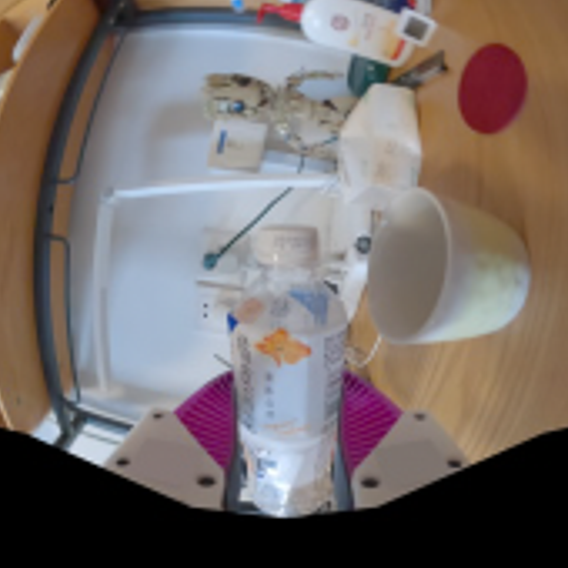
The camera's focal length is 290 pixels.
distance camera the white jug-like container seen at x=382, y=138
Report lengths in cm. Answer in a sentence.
Seen from the camera, the white jug-like container seen at x=382, y=138 lies at a depth of 25.9 cm.
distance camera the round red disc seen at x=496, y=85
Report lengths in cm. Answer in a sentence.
Seen from the camera, the round red disc seen at x=496, y=85 lies at a depth of 13.6 cm.
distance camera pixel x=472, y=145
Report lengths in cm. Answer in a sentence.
Seen from the camera, pixel x=472, y=145 lies at a depth of 18.4 cm.
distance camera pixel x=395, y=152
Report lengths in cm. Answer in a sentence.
Seen from the camera, pixel x=395, y=152 lies at a depth of 25.7 cm.
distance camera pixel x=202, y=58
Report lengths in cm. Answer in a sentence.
Seen from the camera, pixel x=202, y=58 lies at a depth of 41.8 cm.
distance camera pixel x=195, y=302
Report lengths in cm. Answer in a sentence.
Seen from the camera, pixel x=195, y=302 lies at a depth of 48.5 cm.
